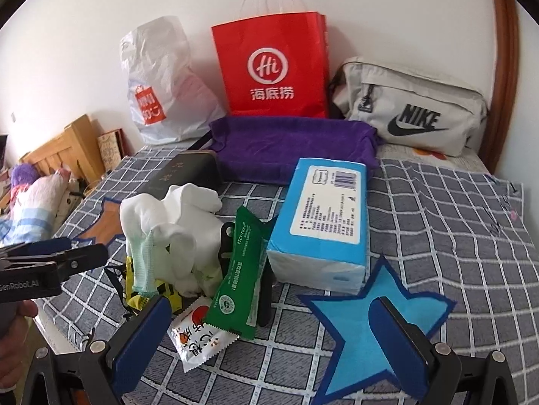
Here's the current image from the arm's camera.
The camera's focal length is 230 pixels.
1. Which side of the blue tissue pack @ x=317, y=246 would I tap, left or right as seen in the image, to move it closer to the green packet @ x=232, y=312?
right
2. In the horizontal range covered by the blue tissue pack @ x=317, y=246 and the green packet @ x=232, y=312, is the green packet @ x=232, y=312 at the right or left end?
left
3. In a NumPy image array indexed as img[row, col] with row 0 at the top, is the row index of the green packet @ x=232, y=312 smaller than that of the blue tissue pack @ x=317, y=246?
no
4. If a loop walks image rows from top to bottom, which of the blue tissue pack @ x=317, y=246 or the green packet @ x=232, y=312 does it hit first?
the blue tissue pack
